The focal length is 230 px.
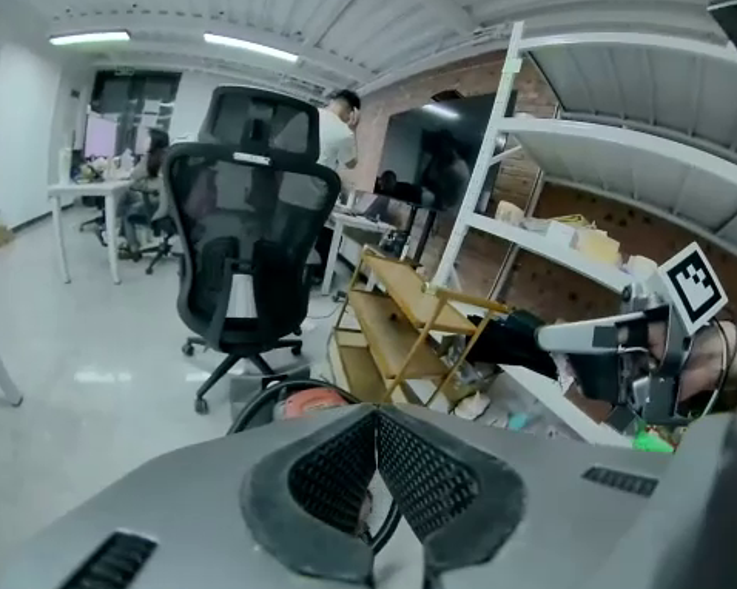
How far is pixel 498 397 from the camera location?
1.095 m

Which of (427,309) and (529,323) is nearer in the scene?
(427,309)

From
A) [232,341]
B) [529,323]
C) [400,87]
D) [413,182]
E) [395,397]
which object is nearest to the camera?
[232,341]

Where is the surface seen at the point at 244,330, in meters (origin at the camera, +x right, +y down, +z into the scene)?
(-0.446, 0.131, 0.782)

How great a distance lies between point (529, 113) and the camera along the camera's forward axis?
112.8 centimetres

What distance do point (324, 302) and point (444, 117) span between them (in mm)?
1687

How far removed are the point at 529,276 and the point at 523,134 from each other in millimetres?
845

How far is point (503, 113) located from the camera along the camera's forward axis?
2.435 feet

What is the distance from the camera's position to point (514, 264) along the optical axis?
52.85 inches

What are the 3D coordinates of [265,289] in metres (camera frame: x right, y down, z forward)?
(-0.358, -0.018, 0.780)

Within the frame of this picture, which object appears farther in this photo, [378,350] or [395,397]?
[395,397]

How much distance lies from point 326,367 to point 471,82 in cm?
252.0

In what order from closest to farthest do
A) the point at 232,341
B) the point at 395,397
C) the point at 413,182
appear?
the point at 232,341, the point at 395,397, the point at 413,182

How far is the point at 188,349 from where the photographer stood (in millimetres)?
1064

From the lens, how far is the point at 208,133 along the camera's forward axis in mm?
483

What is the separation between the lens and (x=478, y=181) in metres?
0.868

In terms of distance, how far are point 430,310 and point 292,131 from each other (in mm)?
688

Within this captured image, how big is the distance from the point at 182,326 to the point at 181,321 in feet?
0.168

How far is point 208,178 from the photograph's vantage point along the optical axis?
1.725ft

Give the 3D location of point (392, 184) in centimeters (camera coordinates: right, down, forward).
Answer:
(18.5, -86.9, 172.4)

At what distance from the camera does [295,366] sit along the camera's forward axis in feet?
4.200

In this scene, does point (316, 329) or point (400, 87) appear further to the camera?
point (400, 87)

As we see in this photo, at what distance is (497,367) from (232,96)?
1.458 metres
